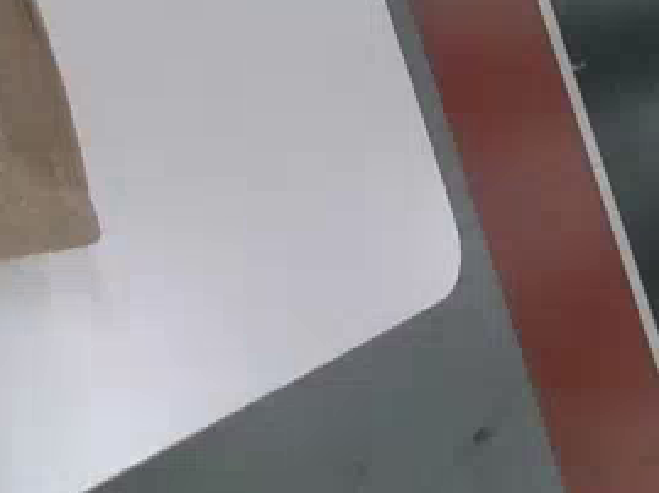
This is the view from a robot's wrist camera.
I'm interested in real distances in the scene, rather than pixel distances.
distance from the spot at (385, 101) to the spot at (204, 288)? 18.1cm.
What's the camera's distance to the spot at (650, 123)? 358.6cm.
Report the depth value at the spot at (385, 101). 51.7cm.
